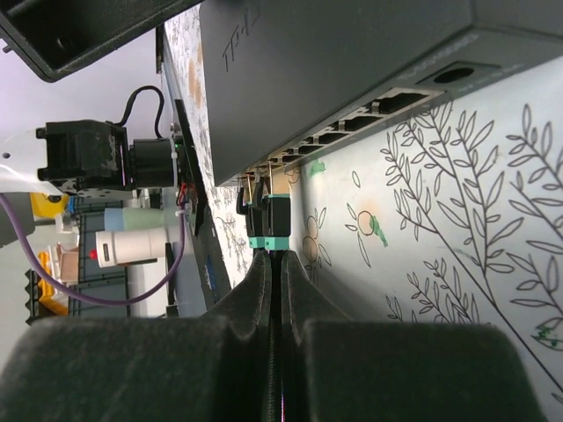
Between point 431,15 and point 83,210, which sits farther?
point 83,210

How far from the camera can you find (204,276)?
15.61 inches

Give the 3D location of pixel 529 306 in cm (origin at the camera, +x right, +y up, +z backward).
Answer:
(4.7, -1.7, -6.5)

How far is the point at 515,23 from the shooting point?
0.162ft

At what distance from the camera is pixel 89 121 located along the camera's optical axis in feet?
1.215

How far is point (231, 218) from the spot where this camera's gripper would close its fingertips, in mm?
118

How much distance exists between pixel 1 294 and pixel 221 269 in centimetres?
268.1

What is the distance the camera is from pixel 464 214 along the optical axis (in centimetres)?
7.6

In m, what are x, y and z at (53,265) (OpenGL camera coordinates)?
(-1.556, -0.342, -2.328)

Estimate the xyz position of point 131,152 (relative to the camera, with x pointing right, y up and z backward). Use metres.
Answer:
(-0.177, 0.074, -0.405)

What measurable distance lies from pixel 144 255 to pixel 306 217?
0.778m

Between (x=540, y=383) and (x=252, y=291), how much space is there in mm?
66

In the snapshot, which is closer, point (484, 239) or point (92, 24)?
point (484, 239)

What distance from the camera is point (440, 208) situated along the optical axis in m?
0.082

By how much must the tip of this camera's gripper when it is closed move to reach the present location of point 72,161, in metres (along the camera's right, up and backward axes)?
(-0.217, 0.075, -0.208)

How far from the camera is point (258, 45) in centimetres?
11.5

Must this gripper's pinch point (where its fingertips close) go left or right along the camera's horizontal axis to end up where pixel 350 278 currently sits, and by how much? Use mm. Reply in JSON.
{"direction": "right", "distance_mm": 25}

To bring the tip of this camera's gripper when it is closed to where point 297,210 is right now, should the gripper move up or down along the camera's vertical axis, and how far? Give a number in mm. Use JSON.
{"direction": "up", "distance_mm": 21}

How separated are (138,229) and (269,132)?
33.43 inches

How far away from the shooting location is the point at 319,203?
0.446 feet

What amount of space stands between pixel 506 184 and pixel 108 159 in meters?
0.388

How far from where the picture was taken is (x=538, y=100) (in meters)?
0.060

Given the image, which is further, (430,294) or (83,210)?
(83,210)

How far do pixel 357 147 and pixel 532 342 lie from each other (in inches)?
2.71

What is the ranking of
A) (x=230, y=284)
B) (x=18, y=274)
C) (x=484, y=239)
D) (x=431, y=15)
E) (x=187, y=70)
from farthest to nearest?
(x=18, y=274)
(x=187, y=70)
(x=230, y=284)
(x=484, y=239)
(x=431, y=15)

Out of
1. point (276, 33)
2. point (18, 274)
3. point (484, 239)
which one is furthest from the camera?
point (18, 274)

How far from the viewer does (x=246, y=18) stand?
0.123 metres
